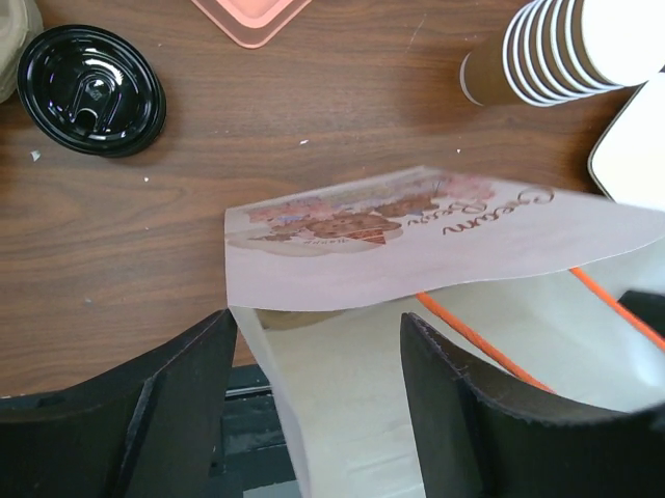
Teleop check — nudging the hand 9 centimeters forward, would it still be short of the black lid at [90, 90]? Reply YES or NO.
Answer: YES
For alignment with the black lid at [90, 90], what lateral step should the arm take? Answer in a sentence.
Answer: The left-right offset of the black lid at [90, 90] with respect to the end effector is 17.7 centimeters to the left.
